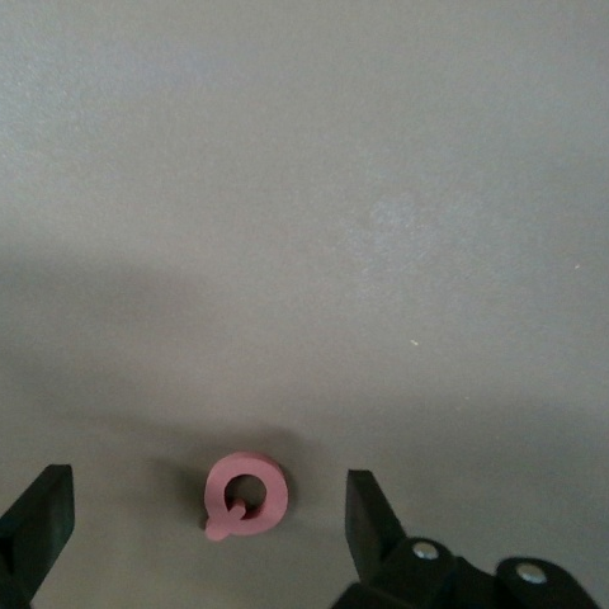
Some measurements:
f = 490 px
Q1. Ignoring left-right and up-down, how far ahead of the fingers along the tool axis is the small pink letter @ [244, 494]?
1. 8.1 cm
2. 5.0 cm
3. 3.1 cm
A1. 3

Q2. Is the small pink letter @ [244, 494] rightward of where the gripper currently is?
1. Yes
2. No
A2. 1

